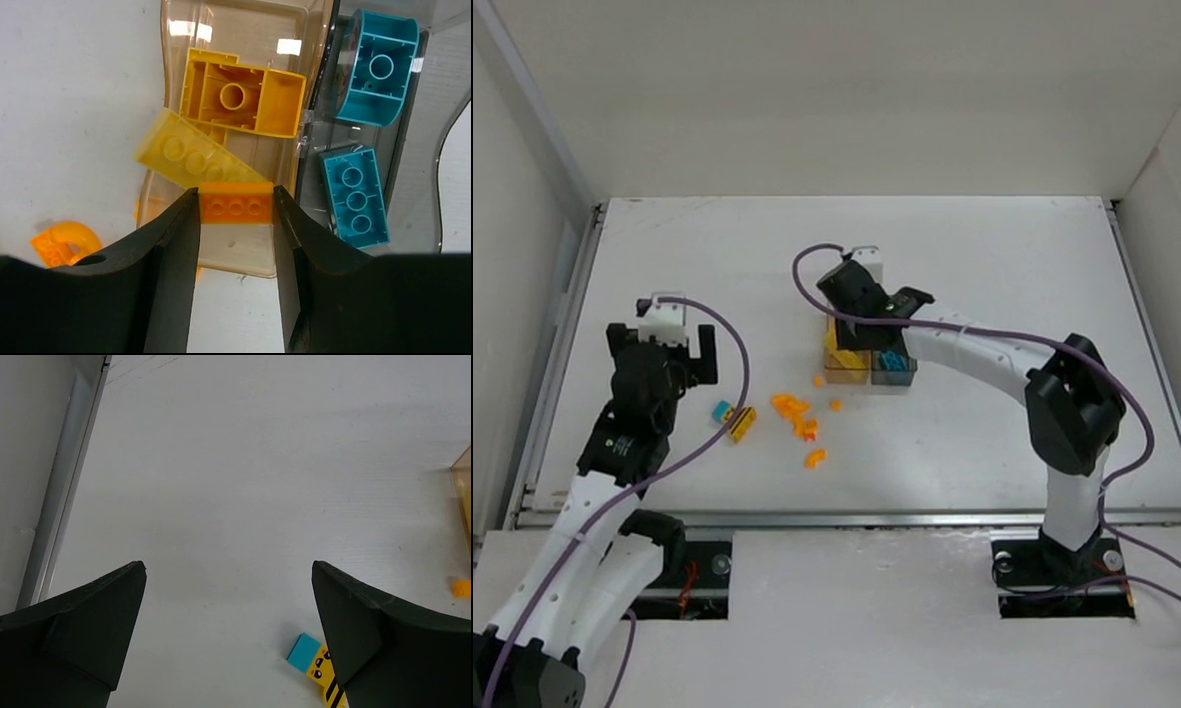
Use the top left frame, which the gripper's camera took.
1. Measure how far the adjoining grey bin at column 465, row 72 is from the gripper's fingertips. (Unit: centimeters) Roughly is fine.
About 18 centimeters from the adjoining grey bin at column 465, row 72.
